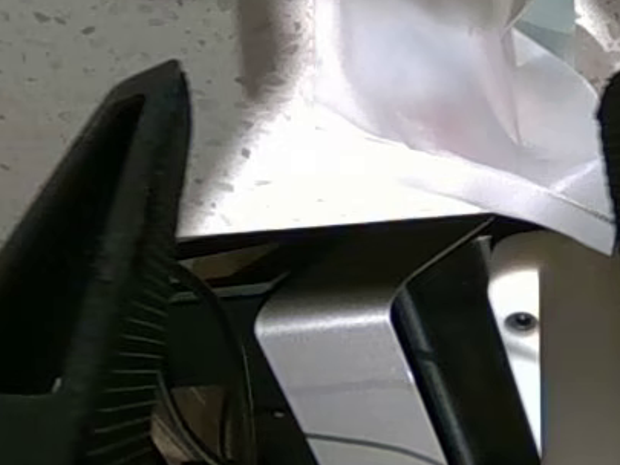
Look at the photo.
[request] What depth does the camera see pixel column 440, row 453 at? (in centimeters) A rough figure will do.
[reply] about 38 cm
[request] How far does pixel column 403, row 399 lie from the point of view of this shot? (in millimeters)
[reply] about 369 mm
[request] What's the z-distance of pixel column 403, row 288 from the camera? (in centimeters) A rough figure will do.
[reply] about 34 cm
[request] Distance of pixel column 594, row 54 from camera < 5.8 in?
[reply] no
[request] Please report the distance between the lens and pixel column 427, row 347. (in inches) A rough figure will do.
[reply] about 14 in
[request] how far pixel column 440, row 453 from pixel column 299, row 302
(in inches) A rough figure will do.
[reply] about 3 in
